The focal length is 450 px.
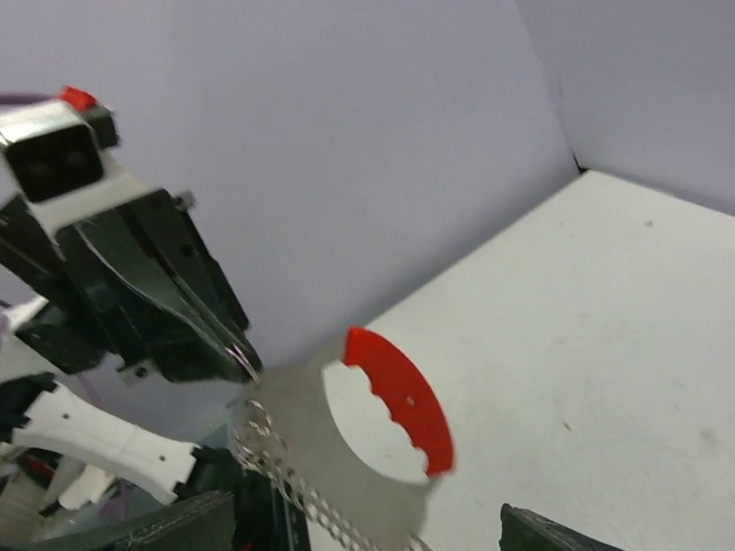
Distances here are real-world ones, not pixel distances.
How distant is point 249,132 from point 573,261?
492mm

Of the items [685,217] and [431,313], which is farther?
[431,313]

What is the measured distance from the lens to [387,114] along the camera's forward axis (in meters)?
0.67

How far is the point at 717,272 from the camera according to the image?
1.685 feet

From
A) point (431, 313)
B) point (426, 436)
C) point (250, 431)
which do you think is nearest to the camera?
point (250, 431)

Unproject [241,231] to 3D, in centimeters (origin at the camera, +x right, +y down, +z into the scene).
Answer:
(-18.8, -6.5, 68.8)

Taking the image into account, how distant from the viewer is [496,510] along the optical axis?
0.47 m

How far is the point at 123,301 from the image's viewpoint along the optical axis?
232 mm

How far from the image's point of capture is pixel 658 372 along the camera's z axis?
1.552 feet

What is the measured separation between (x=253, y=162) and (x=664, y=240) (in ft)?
1.86

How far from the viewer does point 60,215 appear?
228mm

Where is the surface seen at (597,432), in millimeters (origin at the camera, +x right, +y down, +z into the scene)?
(242, 165, 466)

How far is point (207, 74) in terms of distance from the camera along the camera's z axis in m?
0.57

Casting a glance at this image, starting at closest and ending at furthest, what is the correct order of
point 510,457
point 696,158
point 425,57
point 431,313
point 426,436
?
point 426,436, point 510,457, point 696,158, point 425,57, point 431,313

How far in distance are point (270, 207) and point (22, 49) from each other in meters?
0.34

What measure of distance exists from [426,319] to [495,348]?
142mm

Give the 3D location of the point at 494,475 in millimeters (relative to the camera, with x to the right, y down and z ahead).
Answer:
(142, 222, 493)

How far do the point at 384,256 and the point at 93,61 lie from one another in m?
0.49

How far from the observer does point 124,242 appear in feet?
0.74

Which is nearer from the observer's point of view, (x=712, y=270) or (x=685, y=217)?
(x=712, y=270)

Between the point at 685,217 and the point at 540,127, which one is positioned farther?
the point at 540,127

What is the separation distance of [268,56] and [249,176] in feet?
0.53

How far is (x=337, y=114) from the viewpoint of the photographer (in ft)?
2.14
